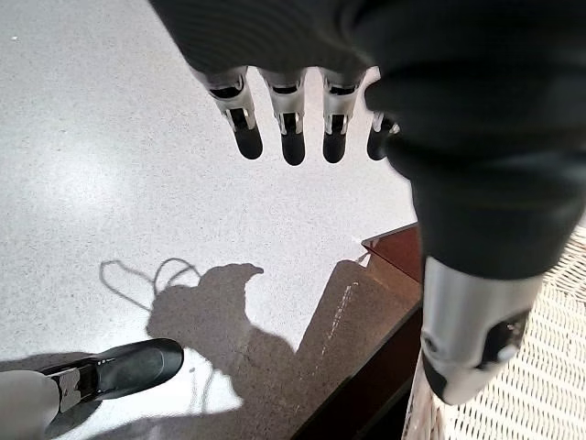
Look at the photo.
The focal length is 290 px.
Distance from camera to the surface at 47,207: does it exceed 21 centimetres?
yes
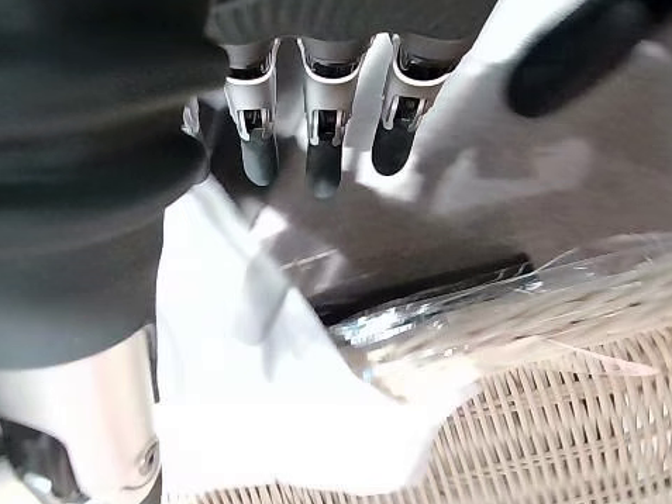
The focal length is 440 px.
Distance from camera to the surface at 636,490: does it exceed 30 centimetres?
no
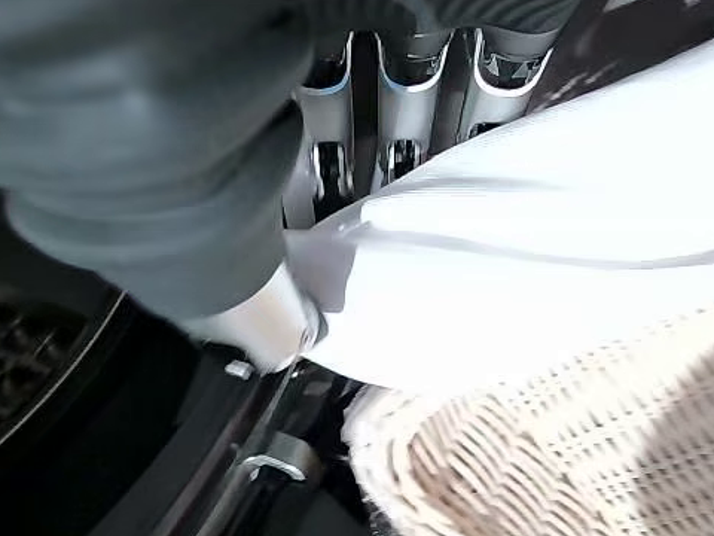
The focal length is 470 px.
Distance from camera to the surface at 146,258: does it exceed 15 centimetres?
no
